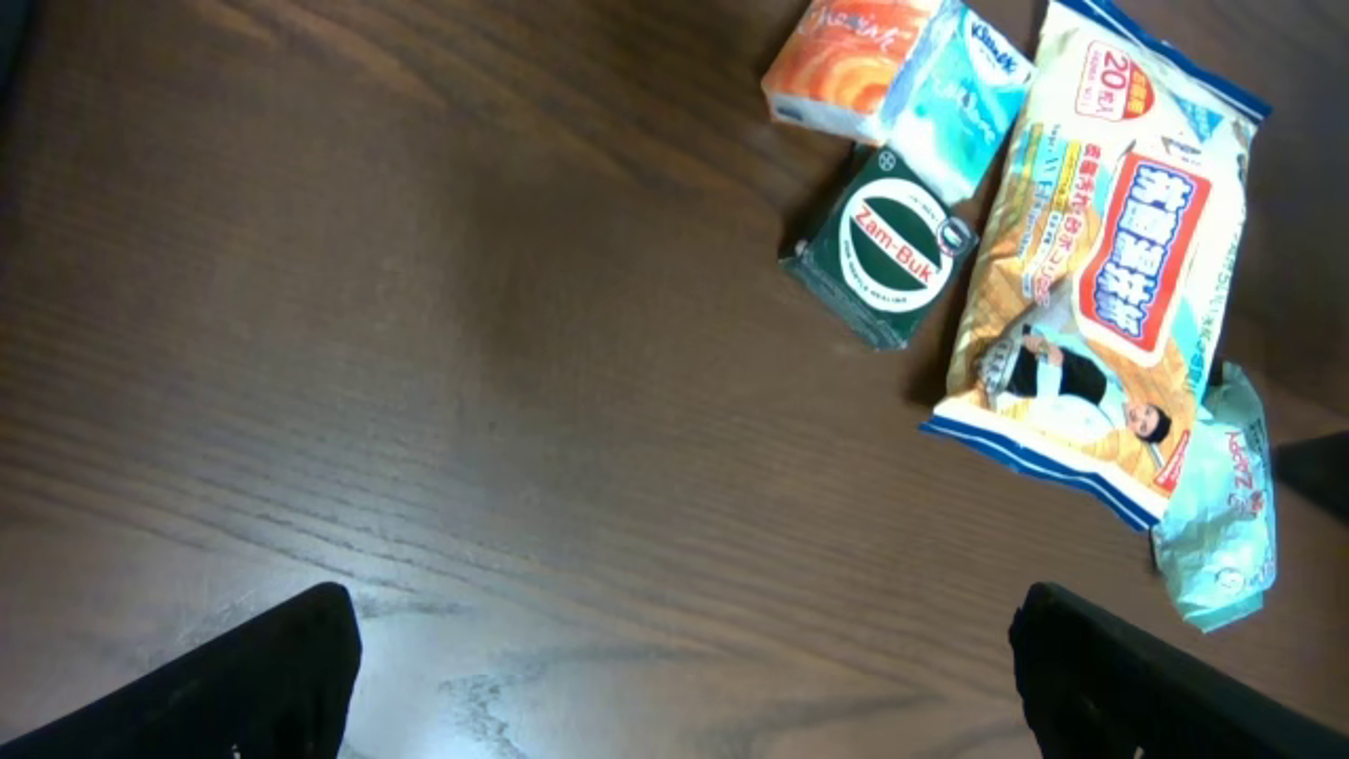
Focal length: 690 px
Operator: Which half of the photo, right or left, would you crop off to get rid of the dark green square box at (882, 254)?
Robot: right
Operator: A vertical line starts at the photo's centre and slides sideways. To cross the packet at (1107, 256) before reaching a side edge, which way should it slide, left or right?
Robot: right
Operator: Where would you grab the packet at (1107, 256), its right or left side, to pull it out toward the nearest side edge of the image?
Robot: right
